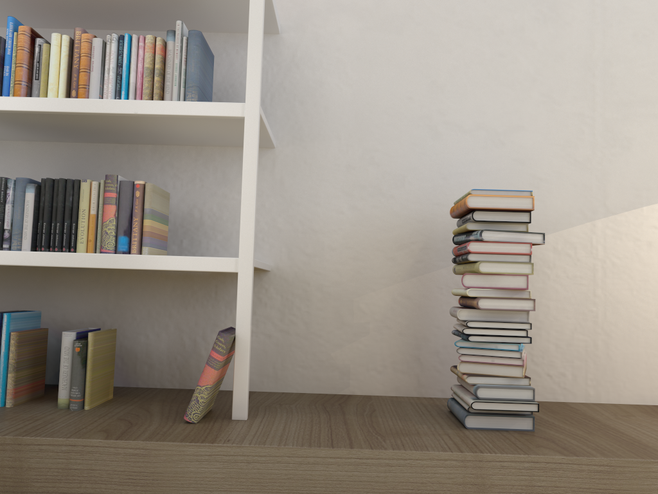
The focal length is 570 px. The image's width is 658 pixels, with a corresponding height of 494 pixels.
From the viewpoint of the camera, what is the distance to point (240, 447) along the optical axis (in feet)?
4.54

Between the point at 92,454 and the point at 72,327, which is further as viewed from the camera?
the point at 72,327

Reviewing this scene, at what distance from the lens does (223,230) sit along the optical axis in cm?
214

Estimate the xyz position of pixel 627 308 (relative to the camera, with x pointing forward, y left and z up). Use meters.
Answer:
(2.10, -1.10, -0.23)

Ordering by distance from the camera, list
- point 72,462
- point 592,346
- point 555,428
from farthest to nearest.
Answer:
point 592,346 → point 555,428 → point 72,462

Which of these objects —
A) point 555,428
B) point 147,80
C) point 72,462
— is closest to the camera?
point 72,462

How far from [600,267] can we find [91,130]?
190 cm

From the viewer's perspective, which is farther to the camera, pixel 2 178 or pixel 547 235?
pixel 547 235

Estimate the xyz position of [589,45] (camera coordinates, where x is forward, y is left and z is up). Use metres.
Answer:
(2.17, -0.99, 0.77)

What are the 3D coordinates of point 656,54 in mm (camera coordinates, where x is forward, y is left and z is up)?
(2166, -1244, 729)

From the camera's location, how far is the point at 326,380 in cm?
209

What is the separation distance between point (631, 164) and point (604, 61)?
408 millimetres

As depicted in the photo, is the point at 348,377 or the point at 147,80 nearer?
the point at 147,80

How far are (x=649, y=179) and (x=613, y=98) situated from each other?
33 cm

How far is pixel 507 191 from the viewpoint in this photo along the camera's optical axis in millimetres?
1698

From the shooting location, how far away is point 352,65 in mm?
2177

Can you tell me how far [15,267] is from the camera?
214 centimetres

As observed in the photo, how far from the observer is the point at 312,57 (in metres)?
2.18

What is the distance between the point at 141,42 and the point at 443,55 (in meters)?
1.10

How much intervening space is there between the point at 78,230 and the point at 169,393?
65 cm

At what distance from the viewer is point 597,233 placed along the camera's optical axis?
6.95 ft

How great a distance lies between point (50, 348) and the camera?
2116mm

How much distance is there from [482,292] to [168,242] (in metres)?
1.16
